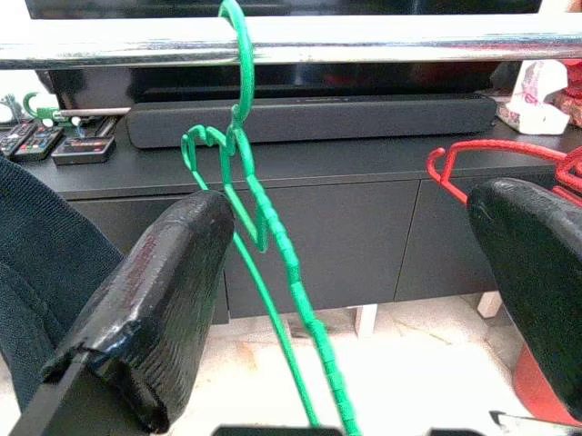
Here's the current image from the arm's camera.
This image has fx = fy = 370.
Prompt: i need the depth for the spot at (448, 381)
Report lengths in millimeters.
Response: 935 mm

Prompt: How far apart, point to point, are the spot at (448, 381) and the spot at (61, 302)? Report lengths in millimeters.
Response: 991 mm

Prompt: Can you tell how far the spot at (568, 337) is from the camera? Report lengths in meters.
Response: 0.069 m

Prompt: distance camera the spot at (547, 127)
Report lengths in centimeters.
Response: 83.9 cm

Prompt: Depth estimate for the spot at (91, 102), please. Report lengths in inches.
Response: 30.2 in

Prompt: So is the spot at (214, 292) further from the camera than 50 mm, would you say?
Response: yep

